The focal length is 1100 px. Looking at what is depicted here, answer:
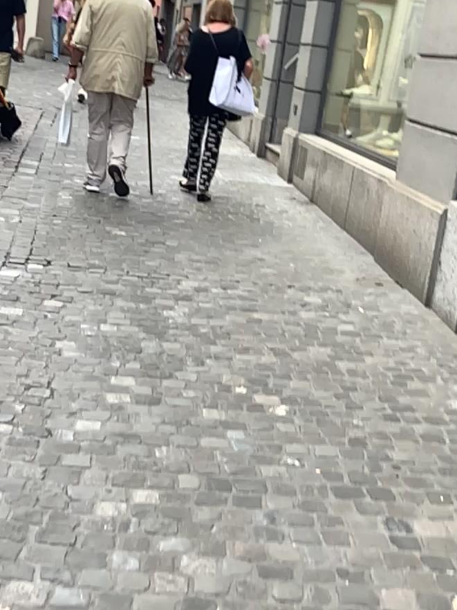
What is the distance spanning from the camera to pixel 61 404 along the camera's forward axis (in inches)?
154

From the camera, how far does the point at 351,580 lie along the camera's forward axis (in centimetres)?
288

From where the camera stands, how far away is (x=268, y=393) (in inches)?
169

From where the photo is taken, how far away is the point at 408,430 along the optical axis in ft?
13.3

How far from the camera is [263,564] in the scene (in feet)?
9.58
